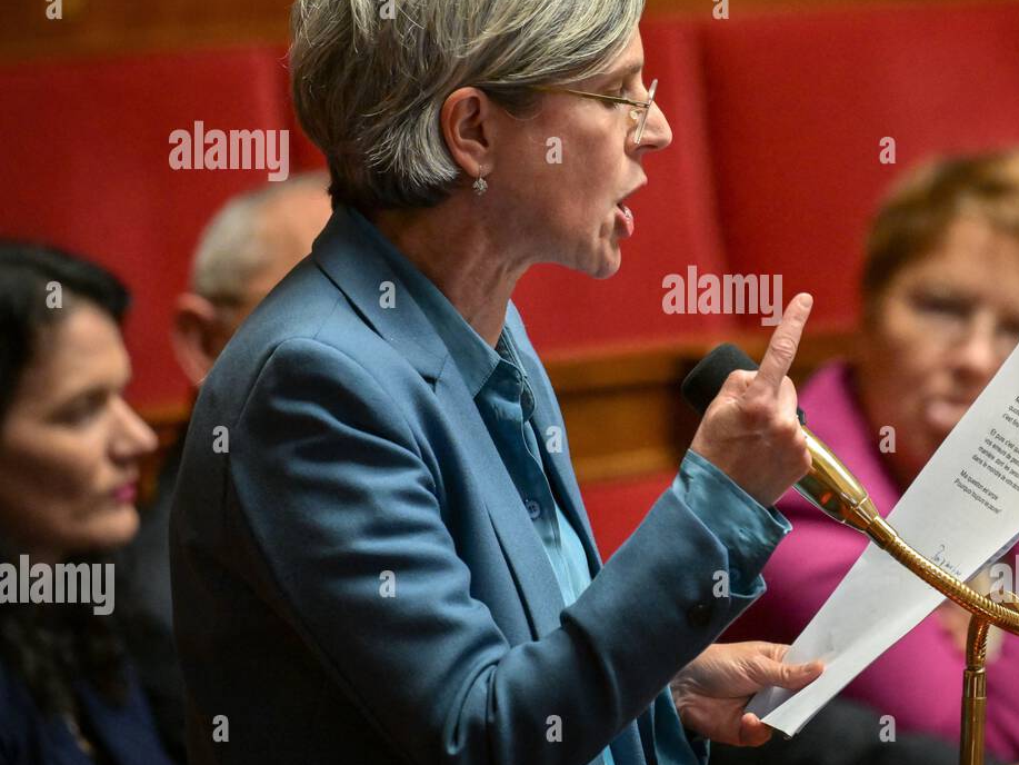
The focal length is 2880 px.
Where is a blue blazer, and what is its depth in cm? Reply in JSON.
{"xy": [409, 565], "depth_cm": 155.7}
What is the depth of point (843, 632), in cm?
172.0
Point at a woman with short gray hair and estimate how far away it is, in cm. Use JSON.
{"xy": [447, 404], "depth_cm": 164.0}
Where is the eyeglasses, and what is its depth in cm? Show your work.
Pixel: (615, 99)
Endpoints: (529, 87), (650, 110)
Span in the image = sqrt((650 - 529)^2 + (110 - 87)^2) = 123 px
Physical span: about 7.2 cm
Distance = focal length * physical span / span in the image = 2880 * 7.2 / 123 = 168.6 cm
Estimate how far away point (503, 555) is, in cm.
164.6
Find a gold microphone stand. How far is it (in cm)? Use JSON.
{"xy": [982, 609], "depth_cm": 170.0}
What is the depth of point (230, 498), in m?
1.593
